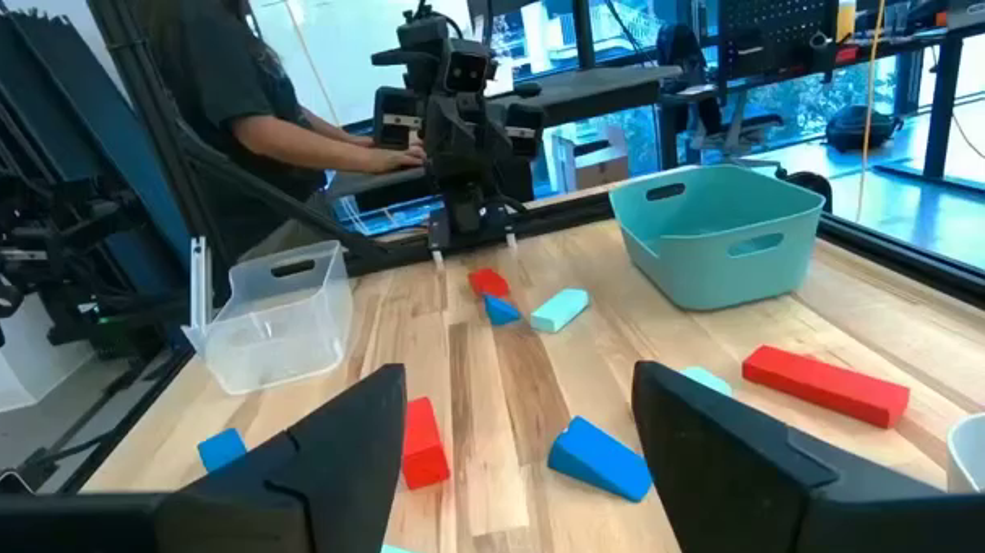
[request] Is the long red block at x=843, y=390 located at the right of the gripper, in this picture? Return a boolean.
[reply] true
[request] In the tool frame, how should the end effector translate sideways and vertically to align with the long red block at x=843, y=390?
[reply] right 22.1 cm and down 11.7 cm
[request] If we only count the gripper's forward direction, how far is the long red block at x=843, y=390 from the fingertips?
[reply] approximately 19.1 cm
